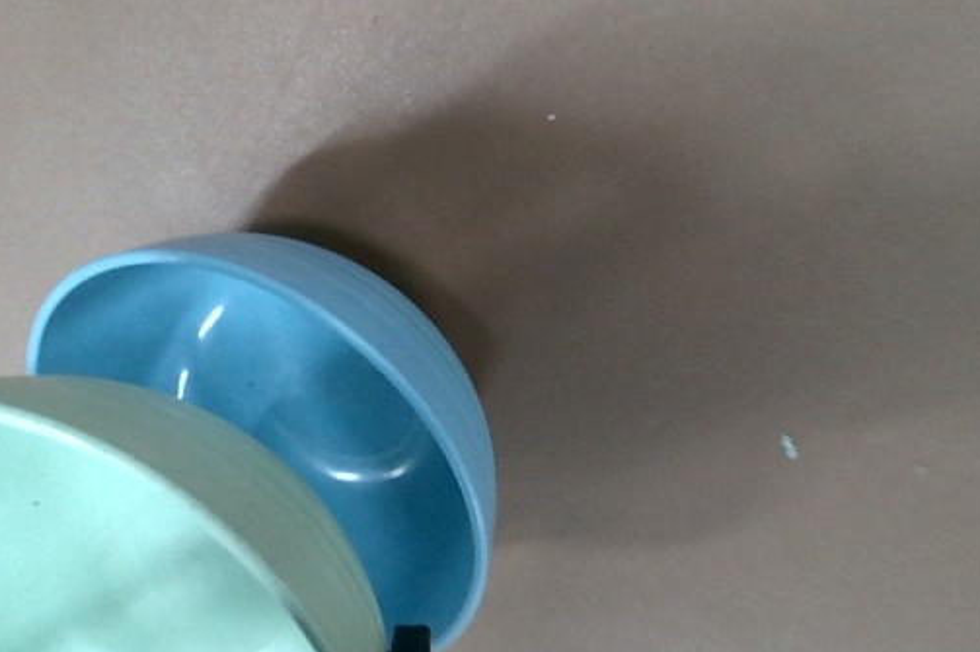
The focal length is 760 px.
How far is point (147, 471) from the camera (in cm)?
10.9
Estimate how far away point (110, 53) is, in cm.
20.7
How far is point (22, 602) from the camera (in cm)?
16.8
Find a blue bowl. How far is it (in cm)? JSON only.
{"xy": [297, 411], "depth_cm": 22.4}
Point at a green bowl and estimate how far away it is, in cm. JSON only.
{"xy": [61, 602], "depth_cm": 17.3}
